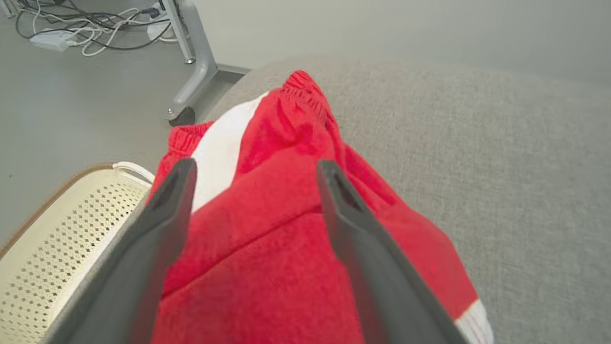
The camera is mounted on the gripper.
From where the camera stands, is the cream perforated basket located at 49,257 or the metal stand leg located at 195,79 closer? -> the cream perforated basket
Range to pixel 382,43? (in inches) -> That's 22.2 in.
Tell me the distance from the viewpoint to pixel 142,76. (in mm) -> Around 886 mm.
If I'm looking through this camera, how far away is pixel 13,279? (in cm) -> That's 43.7 cm.
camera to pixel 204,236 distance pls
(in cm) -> That's 12.1 cm.
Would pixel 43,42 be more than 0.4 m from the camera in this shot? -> yes
